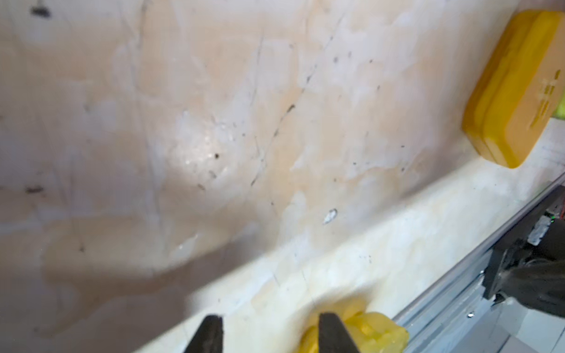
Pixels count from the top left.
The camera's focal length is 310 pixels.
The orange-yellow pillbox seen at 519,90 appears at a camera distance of sixteen centimetres.
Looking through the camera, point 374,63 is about eleven centimetres away.
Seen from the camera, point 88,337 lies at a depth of nine centimetres.
